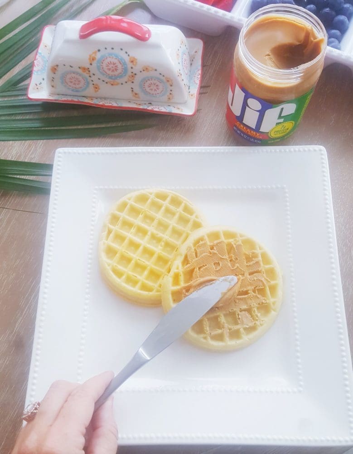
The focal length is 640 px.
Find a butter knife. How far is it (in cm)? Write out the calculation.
Position in the image: (171, 329)
Edges: (94, 408), (234, 276)
Span in the image = sqrt((234 - 94)^2 + (408 - 276)^2) = 192 px
Physical span: about 16.6 cm
Distance from the camera = focal length * physical span / span in the image = 640 * 16.6 / 192 = 55.3 cm
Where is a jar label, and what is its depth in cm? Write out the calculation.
Position in the image: (263, 115)
Edges: (227, 109), (299, 120)
Span in the image = sqrt((299 - 227)^2 + (120 - 109)^2) = 73 px
Physical span: about 7.1 cm
Distance from the camera = focal length * physical span / span in the image = 640 * 7.1 / 73 = 62.2 cm
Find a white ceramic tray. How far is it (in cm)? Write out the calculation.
Position in the image: (108, 103)
Edges: (31, 77), (198, 91)
Span in the image = sqrt((198 - 31)^2 + (91 - 77)^2) = 168 px
Physical span: about 17.8 cm
Distance from the camera = focal length * physical span / span in the image = 640 * 17.8 / 168 = 67.8 cm
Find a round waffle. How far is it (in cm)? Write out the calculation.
Position in the image: (239, 303)
Edges: (198, 230), (253, 341)
Span in the image = sqrt((253 - 198)^2 + (341 - 230)^2) = 124 px
Physical span: about 11.1 cm
Distance from the camera = focal length * physical span / span in the image = 640 * 11.1 / 124 = 57.3 cm
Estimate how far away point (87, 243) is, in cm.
60.6
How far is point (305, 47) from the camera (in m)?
0.591
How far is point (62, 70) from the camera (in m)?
0.649
